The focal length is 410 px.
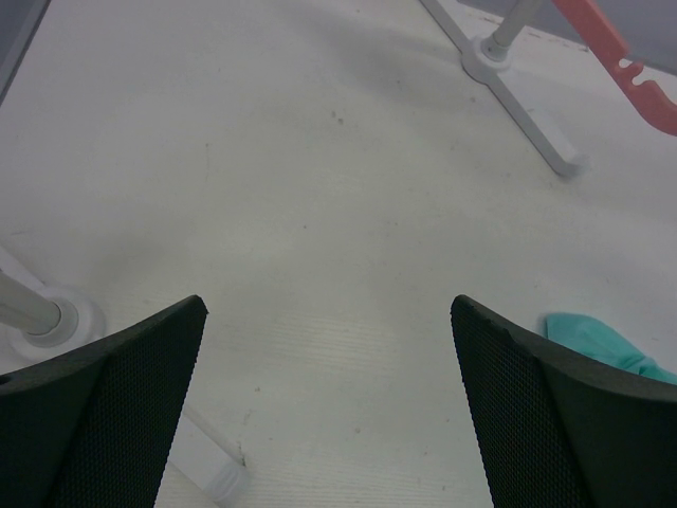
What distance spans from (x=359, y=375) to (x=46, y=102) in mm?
380

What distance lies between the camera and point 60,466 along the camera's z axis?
0.246 feet

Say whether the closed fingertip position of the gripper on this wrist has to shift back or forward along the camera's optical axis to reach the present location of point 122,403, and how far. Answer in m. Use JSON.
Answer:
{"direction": "back", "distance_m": 0.053}

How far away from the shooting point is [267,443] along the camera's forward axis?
0.334 metres

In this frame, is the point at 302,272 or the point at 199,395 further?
the point at 302,272

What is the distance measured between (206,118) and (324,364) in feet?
0.877

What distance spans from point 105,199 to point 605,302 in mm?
530

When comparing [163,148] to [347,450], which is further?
[163,148]

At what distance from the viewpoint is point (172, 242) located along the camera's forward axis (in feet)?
1.197

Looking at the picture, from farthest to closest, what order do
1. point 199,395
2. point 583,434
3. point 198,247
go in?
point 198,247 → point 199,395 → point 583,434

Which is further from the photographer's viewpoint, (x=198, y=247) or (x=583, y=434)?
(x=198, y=247)

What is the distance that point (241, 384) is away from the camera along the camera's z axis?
34.3cm

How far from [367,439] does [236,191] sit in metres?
0.256

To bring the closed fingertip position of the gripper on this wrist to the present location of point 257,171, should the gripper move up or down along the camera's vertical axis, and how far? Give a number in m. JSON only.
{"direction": "up", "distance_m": 0.108}

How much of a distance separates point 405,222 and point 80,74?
348 mm

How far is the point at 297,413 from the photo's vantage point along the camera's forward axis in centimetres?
34.7

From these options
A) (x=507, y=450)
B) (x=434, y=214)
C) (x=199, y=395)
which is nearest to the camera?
(x=507, y=450)

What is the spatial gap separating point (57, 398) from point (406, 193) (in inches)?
15.72

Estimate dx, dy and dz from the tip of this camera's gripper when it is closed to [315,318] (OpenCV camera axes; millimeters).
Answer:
(-19, 31, 228)

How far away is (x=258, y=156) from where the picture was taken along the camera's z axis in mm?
412

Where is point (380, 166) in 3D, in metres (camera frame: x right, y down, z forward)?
(0.038, -0.098, 0.445)

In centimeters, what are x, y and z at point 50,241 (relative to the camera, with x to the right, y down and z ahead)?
(-24.6, -1.3, 33.9)

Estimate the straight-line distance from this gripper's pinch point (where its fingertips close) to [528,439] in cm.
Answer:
7.7

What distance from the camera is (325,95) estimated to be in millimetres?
456

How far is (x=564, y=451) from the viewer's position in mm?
77

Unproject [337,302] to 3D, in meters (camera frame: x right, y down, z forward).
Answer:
(-0.007, 0.042, 0.387)

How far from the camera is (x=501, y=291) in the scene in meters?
0.435
